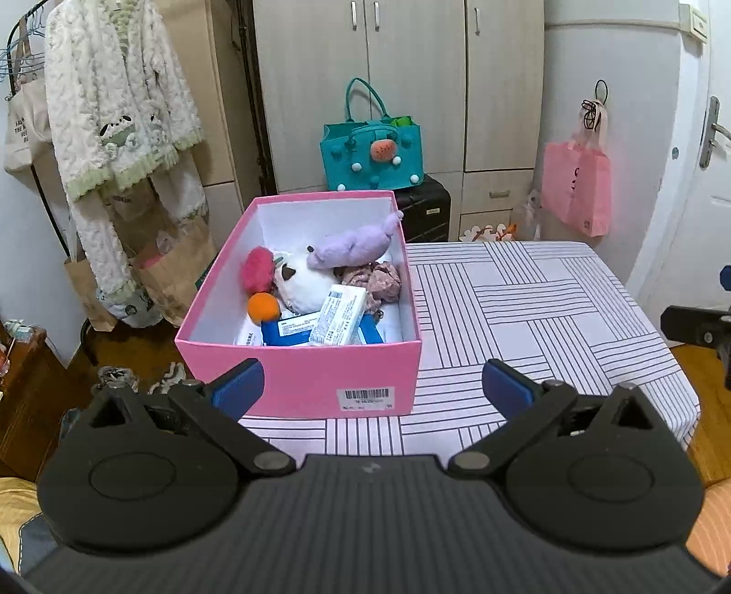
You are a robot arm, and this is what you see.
Out of pixel 414,81 and pixel 323,293, the one further from the camera is pixel 414,81.
The range from the camera to pixel 392,38 is 35.2 inches.
Going straight from pixel 414,81 to pixel 397,151 covers 11.7 inches.
Seen from the camera, pixel 421,369 lies at a depth of 14.1 inches.
Relative to the camera, pixel 653,278 sits at a depth of 32.1 inches.
The straight-line distance between pixel 323,293 and pixel 421,369 is 5.6 inches.
